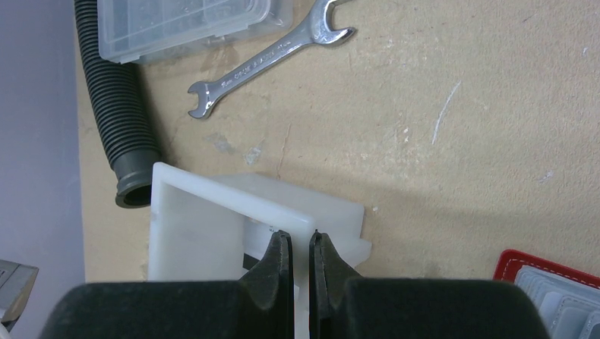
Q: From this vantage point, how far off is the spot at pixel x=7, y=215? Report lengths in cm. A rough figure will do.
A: Approx. 41 cm.
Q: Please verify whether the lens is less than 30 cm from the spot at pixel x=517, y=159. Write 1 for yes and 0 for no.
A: 1
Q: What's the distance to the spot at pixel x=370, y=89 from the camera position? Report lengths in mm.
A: Approx. 207 mm.
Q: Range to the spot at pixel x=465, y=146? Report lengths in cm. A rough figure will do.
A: Approx. 18 cm.
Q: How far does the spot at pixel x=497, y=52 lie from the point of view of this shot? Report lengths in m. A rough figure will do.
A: Approx. 0.17 m.
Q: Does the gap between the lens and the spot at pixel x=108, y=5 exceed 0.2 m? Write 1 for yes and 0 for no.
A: 1
